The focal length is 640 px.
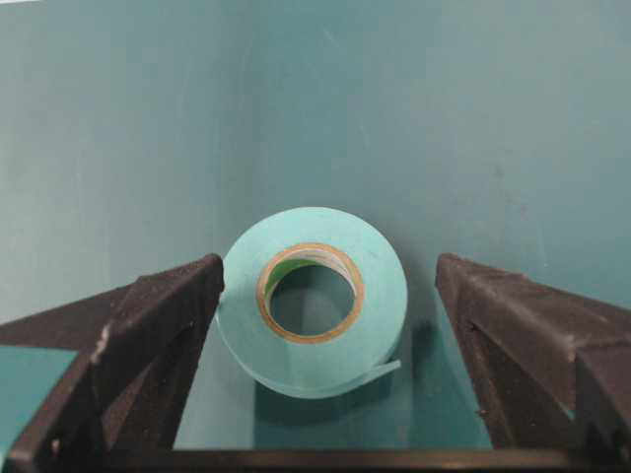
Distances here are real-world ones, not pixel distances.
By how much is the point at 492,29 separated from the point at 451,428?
0.14m

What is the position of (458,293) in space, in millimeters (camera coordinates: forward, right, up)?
(138, 32, -10)

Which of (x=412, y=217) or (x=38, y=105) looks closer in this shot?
(x=412, y=217)

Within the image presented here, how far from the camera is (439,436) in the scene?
0.549 feet

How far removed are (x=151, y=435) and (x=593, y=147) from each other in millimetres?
159

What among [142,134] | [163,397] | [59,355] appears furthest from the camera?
[142,134]

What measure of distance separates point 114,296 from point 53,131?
12.7 cm

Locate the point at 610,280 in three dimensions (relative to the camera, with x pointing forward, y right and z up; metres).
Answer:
(0.182, 0.085, -0.010)

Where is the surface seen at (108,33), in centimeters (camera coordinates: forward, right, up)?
(23.8, -7.6, 7.9)

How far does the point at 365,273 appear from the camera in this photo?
17.7 centimetres

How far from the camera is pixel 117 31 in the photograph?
0.24 metres

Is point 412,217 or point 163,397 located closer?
point 163,397

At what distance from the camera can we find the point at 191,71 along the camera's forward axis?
0.23m

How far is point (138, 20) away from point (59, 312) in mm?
167

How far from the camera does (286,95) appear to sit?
21.9 centimetres

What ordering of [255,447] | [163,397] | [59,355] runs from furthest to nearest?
[255,447], [163,397], [59,355]

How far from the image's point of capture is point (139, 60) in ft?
0.76

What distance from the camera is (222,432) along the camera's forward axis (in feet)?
0.56

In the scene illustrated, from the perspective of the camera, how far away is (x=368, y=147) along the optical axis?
208 mm

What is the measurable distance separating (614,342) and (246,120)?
0.15 metres

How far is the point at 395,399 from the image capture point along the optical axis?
17.2 cm

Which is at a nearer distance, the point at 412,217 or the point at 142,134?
the point at 412,217

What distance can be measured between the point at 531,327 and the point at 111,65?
186 mm
